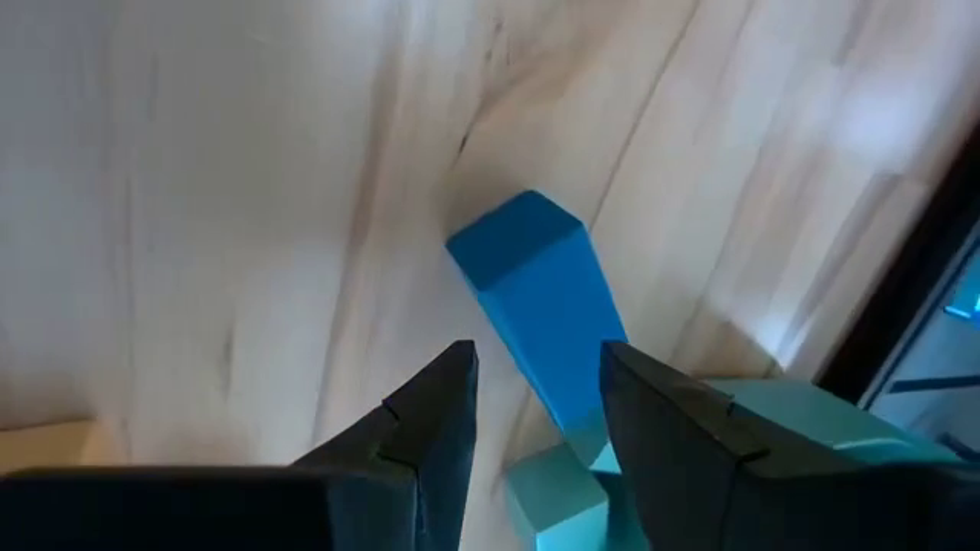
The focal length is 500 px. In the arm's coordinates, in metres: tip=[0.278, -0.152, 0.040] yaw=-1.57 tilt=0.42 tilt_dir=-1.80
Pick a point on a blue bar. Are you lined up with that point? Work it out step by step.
Blue bar: at (545, 312)
Spot straight below the gripper: (514, 329)
Offset right in the picture ~ 0.008 m
Offset up in the picture ~ 0.003 m
Picture right, in the arm's axes = (cos(yaw), sin(yaw)) = (cos(-1.57), sin(-1.57)) = (0.001, -1.000)
Picture up, in the arm's axes = (-sin(yaw), cos(yaw)) = (1.000, 0.001)
Move = offset right * picture right + offset up * picture up = 0.008 * (0.001, -1.000) + 0.003 * (1.000, 0.001) = (0.003, -0.008) m
New position = tip + move = (0.278, -0.152) + (0.003, -0.008) = (0.281, -0.160) m
Length of the move = sqrt(0.003**2 + (-0.008)**2) = 0.009 m
Lined up (within 0.02 m)? 0.009 < 0.02, so yes
